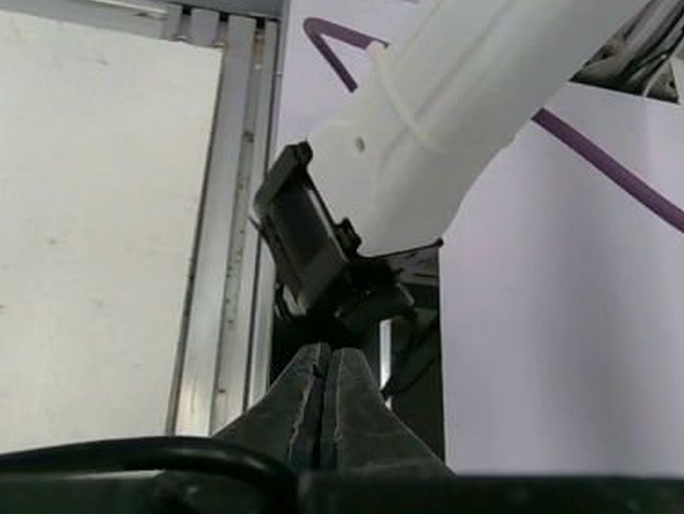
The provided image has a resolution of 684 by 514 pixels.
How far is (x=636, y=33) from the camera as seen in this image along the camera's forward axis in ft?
1.94

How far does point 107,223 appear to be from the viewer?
1.514ft

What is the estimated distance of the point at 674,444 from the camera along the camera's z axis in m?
0.48

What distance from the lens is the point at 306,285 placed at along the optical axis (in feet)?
1.10

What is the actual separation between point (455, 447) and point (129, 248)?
0.799ft

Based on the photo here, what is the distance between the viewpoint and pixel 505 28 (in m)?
0.23

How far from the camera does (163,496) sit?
0.131ft

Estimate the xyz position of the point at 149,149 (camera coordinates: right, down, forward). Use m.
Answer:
(-0.132, -0.074, 0.493)

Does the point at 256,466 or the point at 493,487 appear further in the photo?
the point at 256,466

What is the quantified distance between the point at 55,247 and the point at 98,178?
0.06m

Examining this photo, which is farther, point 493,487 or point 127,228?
point 127,228

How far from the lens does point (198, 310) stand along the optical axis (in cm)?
45.2

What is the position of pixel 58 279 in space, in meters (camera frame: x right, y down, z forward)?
(-0.173, 0.014, 0.436)

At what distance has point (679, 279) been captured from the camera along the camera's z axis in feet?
1.80

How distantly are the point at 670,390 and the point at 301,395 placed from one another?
1.542 feet

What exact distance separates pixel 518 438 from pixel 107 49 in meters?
0.40

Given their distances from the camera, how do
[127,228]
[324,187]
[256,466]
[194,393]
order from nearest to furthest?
[256,466] → [324,187] → [194,393] → [127,228]

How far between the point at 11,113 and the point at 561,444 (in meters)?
0.43

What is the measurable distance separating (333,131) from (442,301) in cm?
22.1

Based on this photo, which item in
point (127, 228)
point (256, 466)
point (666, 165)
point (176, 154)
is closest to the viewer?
point (256, 466)

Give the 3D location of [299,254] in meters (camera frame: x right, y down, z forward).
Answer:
(-0.020, -0.001, 0.336)

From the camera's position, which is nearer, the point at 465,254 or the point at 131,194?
the point at 131,194

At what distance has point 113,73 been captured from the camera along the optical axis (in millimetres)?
516
